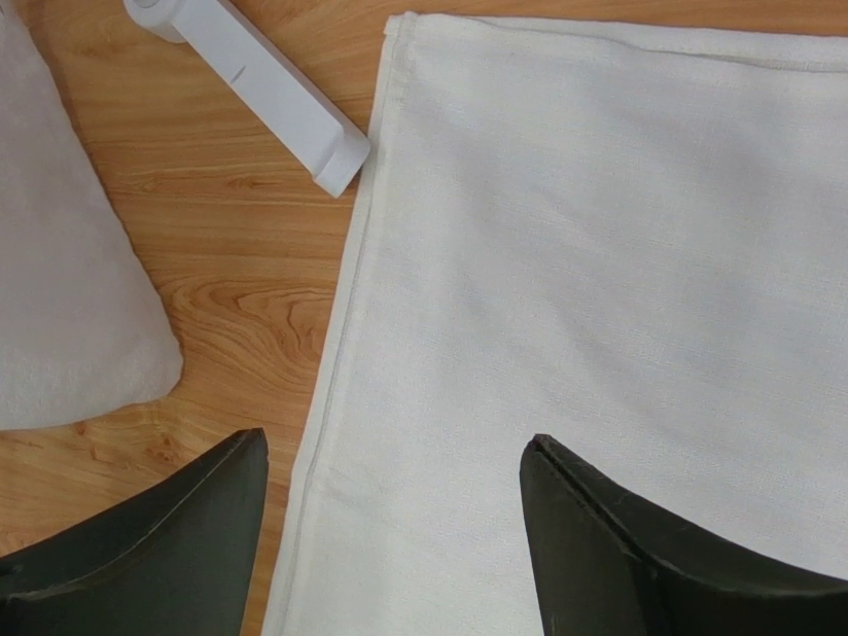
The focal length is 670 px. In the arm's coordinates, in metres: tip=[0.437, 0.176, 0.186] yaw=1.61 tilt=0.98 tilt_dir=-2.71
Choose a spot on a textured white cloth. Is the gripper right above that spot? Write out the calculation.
Textured white cloth: at (701, 266)
Going straight down, the gripper lands at: (581, 403)
Gap right in the picture ≈ 0.049 m
Gap up in the picture ≈ 0.056 m
Picture right, in the arm's axes = (cos(yaw), sin(yaw)) = (cos(1.61), sin(1.61)) = (-0.039, 0.999)
Picture up, in the arm's axes = (-sin(yaw), cos(yaw)) = (-0.999, -0.039)
Move = gap right * picture right + gap up * picture up = 0.049 * (-0.039, 0.999) + 0.056 * (-0.999, -0.039) = (-0.058, 0.047) m
New position = tip + move = (0.437, 0.176) + (-0.058, 0.047) = (0.379, 0.223) m
Distance to move = sqrt((-0.058)^2 + 0.047^2) = 0.075 m
Lined up (within 0.02 m)? 0.075 >= 0.02, so no
